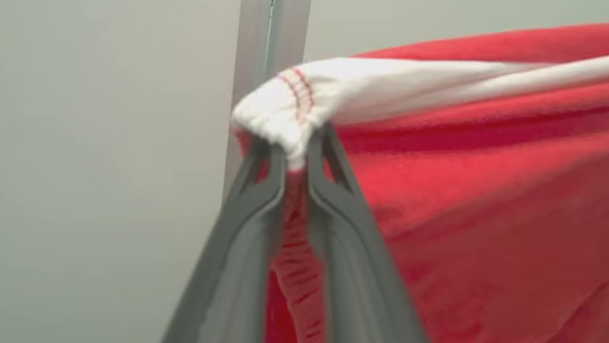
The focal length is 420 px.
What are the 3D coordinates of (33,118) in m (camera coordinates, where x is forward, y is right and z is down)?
(0.337, -0.229, -0.044)

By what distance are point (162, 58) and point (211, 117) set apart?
0.238ft

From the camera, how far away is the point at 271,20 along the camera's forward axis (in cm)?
39.3

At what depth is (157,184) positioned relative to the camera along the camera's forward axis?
404 mm

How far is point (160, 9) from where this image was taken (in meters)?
0.345

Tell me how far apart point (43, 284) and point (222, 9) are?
0.312 m

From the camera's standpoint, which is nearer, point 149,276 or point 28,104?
point 28,104

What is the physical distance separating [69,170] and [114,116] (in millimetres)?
64

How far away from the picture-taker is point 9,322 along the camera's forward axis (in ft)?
1.326

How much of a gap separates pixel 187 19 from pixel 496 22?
0.369 meters

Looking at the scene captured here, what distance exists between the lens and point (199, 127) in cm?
39.8

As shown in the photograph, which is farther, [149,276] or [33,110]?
[149,276]

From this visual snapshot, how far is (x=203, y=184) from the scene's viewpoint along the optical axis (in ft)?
1.387

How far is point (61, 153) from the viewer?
35.8 centimetres

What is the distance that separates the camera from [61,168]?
363 millimetres

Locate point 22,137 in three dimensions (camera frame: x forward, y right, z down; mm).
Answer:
(340, -239, -28)
